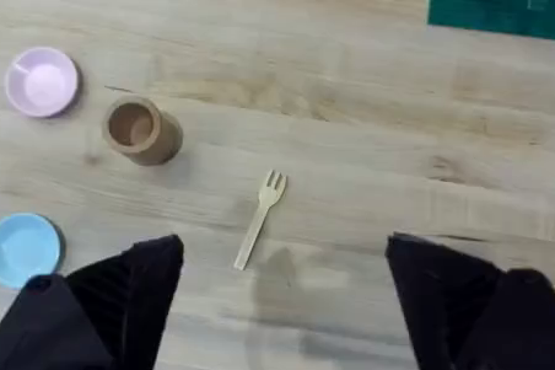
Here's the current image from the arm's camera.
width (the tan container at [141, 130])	5.3 cm
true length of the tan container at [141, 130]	7.7 cm
